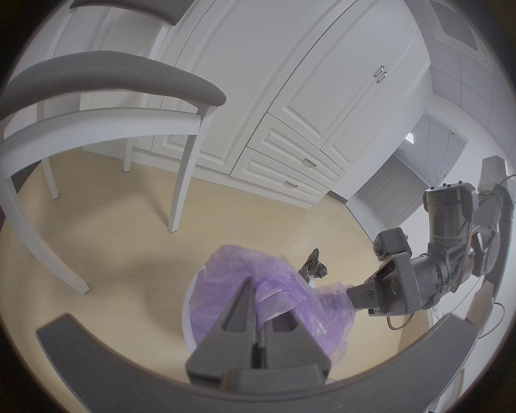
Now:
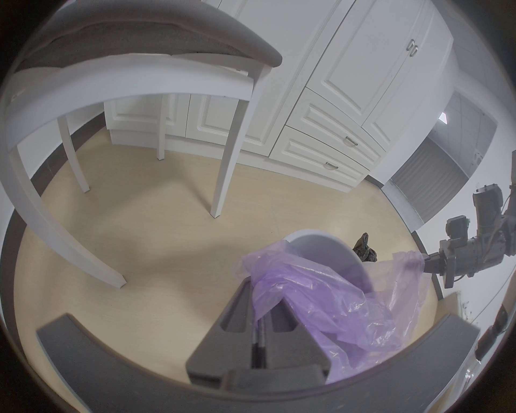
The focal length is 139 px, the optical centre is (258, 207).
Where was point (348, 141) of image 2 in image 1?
[307, 163]
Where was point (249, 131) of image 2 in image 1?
[211, 151]
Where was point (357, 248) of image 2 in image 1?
[308, 263]
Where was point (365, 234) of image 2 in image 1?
[316, 249]
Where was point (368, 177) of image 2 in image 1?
[330, 193]
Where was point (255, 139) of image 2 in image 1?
[217, 158]
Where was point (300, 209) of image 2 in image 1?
[257, 225]
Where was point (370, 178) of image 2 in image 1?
[333, 194]
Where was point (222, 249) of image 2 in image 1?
[177, 262]
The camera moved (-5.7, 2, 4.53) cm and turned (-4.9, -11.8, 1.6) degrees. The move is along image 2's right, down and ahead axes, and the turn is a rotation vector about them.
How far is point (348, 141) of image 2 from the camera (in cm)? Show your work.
Same point in image 1: (307, 163)
Lens distortion: too large to triangulate
Depth by eye ≈ 63.9 cm
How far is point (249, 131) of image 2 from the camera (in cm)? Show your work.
Same point in image 1: (211, 151)
Lens distortion: too large to triangulate
Depth by eye ≈ 56.1 cm
